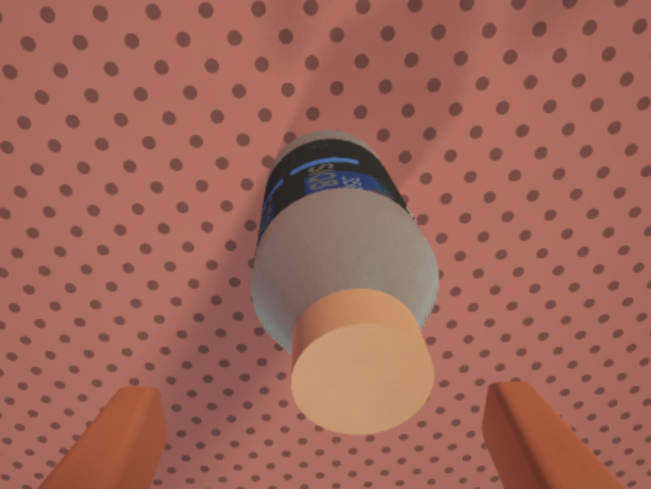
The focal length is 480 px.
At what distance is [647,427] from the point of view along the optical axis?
0.930ft

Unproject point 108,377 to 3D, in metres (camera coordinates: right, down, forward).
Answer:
(-0.113, 0.069, 0.245)

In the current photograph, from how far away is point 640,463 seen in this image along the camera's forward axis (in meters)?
0.30

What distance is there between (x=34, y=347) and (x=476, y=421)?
23.8 cm

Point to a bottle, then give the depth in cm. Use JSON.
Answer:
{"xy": [345, 285], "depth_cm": 10.9}

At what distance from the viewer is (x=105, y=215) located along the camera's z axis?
20.6cm

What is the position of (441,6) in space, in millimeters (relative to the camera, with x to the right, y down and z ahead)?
(43, -88, 179)

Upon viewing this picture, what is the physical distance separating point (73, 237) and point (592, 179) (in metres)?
0.23

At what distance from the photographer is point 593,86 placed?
196 millimetres

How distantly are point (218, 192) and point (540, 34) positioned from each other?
141mm

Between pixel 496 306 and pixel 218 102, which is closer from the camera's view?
pixel 218 102

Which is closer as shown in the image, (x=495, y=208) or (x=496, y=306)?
(x=495, y=208)

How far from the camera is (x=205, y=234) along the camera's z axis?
213mm

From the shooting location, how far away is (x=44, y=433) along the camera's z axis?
0.26 metres

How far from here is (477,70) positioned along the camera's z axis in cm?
19.0

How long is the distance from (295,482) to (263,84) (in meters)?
0.23

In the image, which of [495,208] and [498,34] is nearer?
[498,34]

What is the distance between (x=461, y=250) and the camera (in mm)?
225
